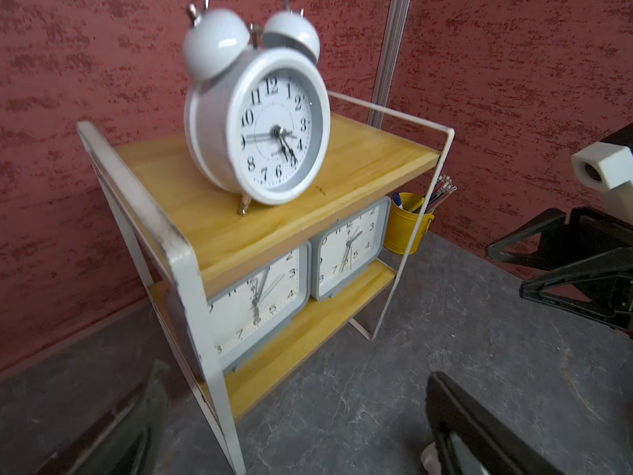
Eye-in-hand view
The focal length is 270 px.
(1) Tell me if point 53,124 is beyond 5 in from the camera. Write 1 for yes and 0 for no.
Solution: 1
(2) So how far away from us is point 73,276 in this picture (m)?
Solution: 0.411
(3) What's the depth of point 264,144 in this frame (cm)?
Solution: 16.0
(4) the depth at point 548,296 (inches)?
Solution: 10.4
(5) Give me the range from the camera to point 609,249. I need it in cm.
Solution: 26.7
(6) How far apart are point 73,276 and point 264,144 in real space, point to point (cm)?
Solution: 46.3
